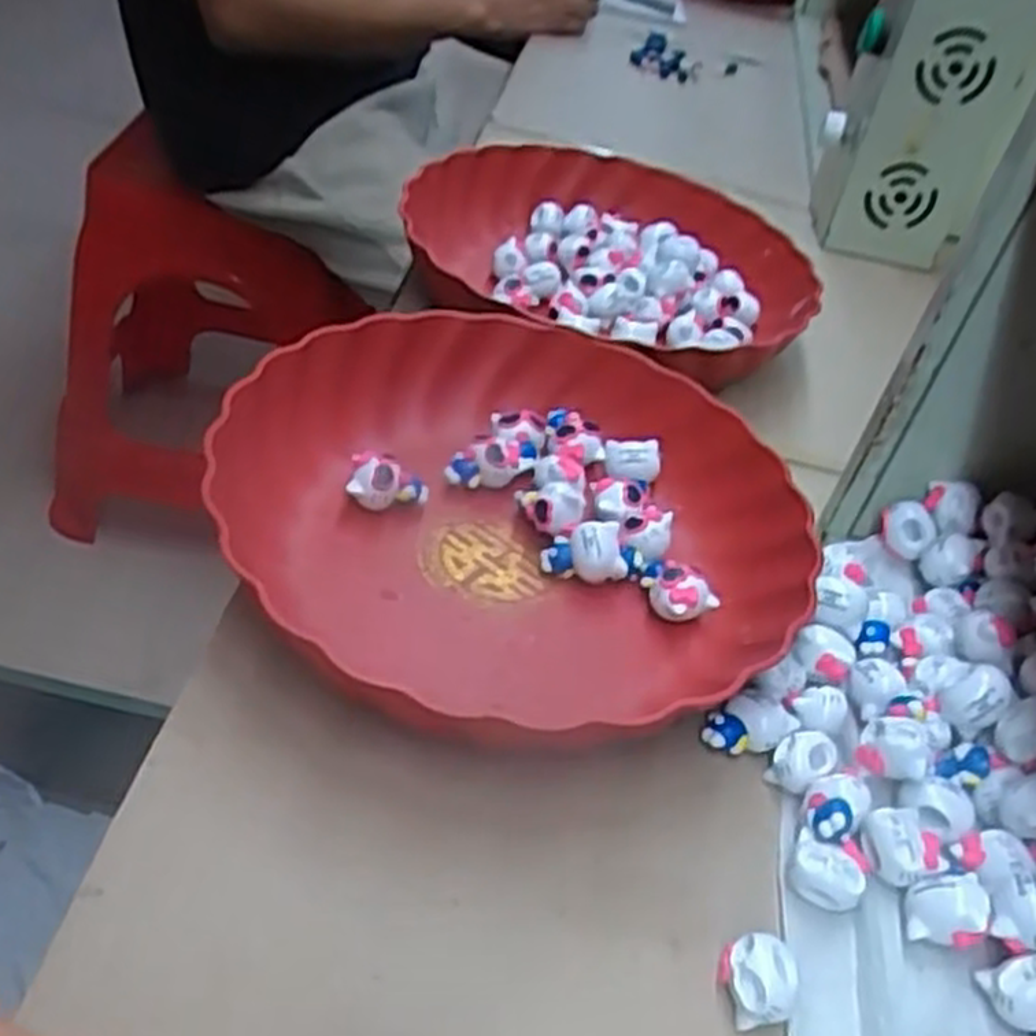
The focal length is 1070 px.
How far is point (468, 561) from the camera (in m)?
0.420
